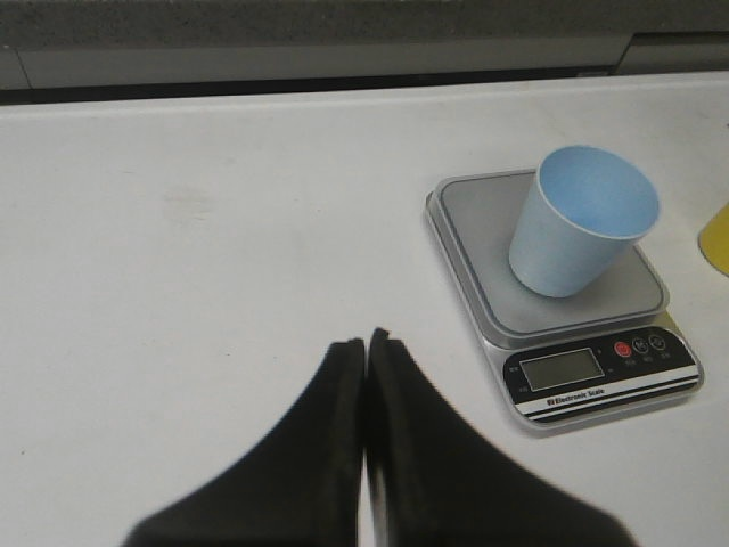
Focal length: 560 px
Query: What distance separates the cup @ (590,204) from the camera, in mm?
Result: 378mm
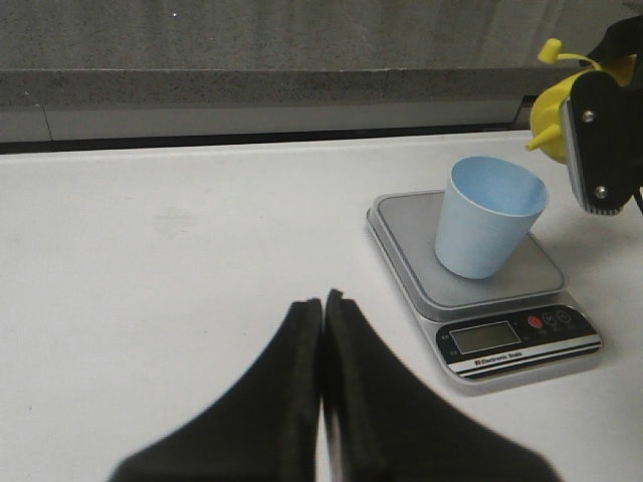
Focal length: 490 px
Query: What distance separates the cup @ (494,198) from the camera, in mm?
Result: 420mm
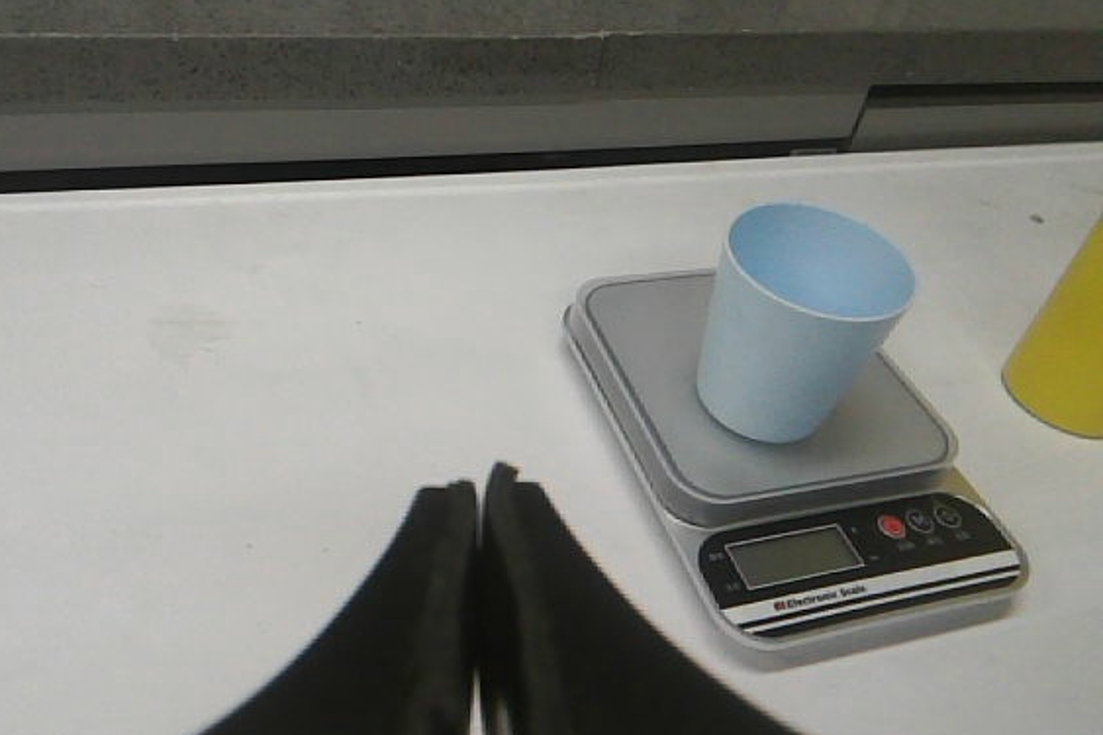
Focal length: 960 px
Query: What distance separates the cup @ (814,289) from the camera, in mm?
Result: 421mm
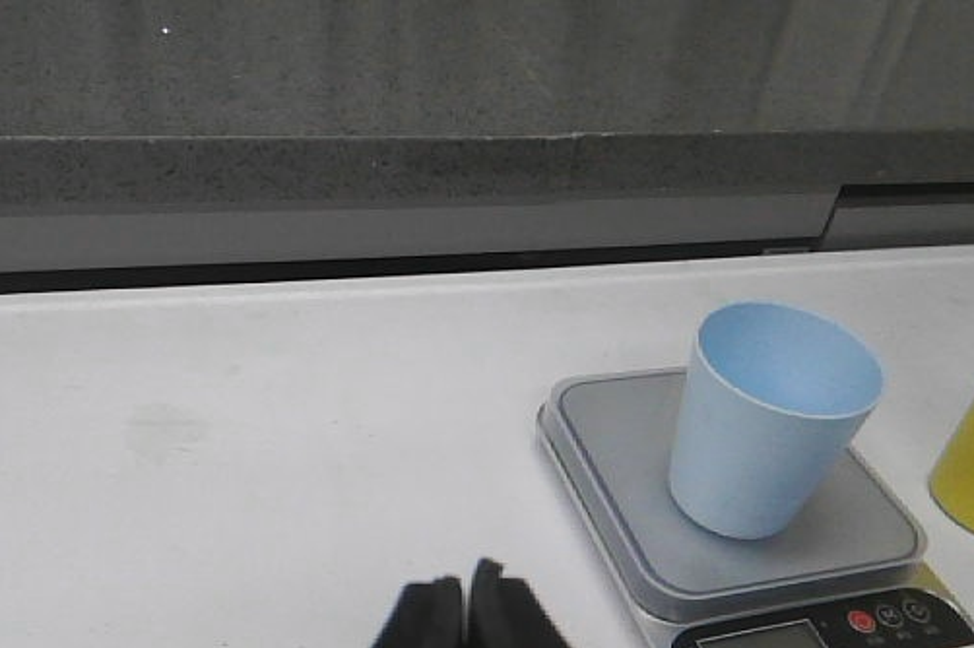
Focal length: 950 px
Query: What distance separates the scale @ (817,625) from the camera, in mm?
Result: 404mm
